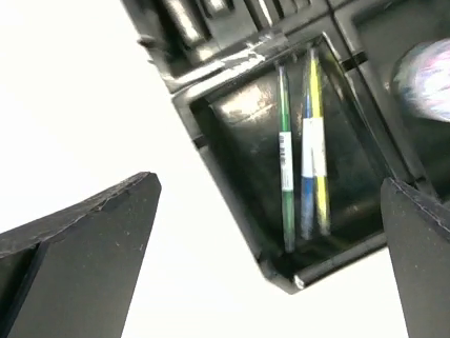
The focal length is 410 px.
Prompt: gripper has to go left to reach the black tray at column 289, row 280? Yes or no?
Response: no

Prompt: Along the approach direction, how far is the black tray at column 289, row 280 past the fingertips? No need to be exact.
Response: Measured along the approach axis, the fingertips are short of the black tray at column 289, row 280 by 3 cm.

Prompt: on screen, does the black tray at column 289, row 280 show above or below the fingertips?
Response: The black tray at column 289, row 280 appears below the fingertips in the image.

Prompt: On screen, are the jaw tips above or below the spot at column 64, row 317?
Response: In the camera image, the jaw tips are above the spot at column 64, row 317.

